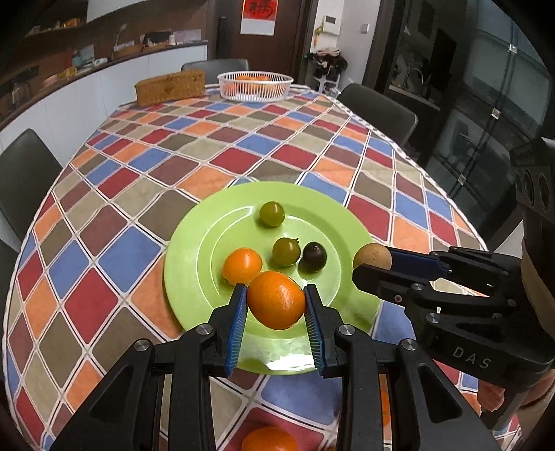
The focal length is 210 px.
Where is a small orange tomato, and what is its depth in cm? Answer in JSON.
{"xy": [242, 265], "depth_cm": 17.8}
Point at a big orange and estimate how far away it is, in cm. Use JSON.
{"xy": [275, 300], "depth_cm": 10.0}
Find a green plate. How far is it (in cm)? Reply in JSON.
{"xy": [194, 250], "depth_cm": 19.8}
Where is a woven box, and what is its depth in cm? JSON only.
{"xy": [170, 87], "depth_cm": 52.5}
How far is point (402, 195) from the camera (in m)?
0.329
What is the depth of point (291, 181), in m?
0.306
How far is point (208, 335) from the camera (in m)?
0.073
